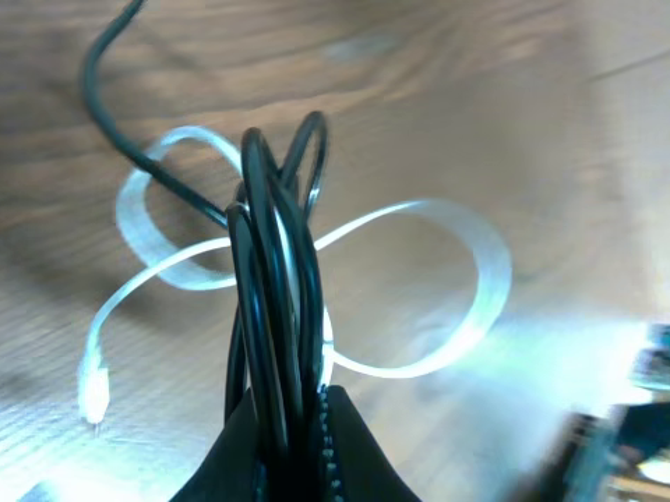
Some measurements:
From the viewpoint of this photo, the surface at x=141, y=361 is twenty-one centimetres away.
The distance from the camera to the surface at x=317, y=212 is thirty centimetres.
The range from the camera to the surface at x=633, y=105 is seventy centimetres.
